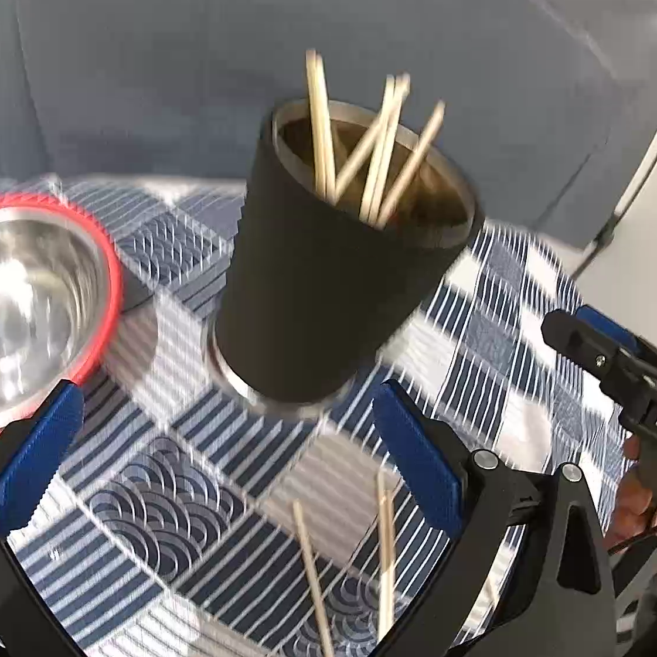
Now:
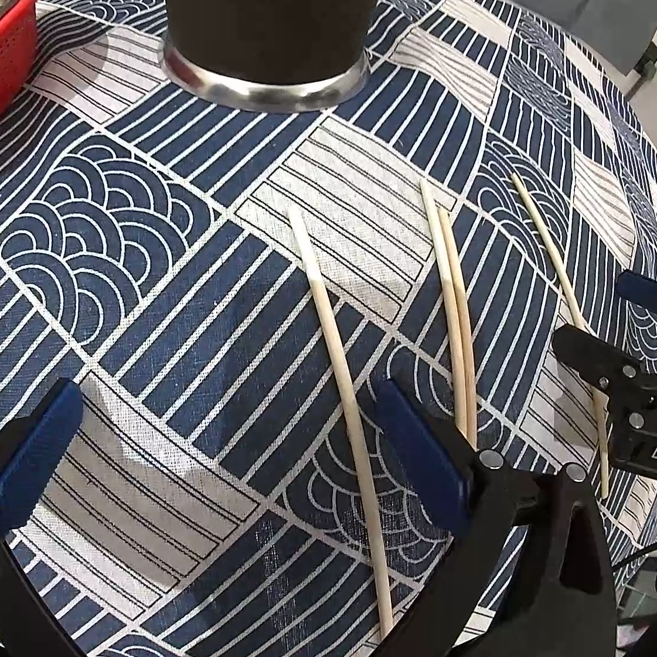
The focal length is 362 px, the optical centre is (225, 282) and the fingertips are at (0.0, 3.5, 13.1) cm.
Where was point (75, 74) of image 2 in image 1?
[133, 355]
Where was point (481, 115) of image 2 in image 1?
[434, 395]
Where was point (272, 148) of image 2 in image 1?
[285, 456]
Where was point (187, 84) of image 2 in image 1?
[224, 385]
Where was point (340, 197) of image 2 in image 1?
[324, 491]
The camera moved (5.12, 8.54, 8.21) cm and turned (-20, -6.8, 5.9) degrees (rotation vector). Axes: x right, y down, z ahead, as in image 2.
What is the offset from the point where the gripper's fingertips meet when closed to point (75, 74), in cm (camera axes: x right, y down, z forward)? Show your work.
Match in image 1: (133, 355)
Lens distortion: too large to triangulate
Depth ≈ 16.6 cm
Right of the camera ≈ -8.5 cm
Down from the camera ≈ -11.7 cm
From the fingertips = (right, down, depth) − fingertips = (-8.5, -11.7, 16.6) − (0.0, 3.5, 13.1) = (-8.5, -15.2, 3.5) cm
Would closing now pinch that exact spot? no
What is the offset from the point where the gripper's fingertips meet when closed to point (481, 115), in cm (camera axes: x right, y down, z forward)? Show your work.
Match in image 1: (434, 395)
Lens distortion: too large to triangulate
Depth ≈ 15.7 cm
Right of the camera ≈ 15.2 cm
Down from the camera ≈ -9.9 cm
From the fingertips = (right, down, depth) − fingertips = (15.2, -9.9, 15.7) − (0.0, 3.5, 13.1) = (15.2, -13.4, 2.6) cm
Would closing now pinch that exact spot? no
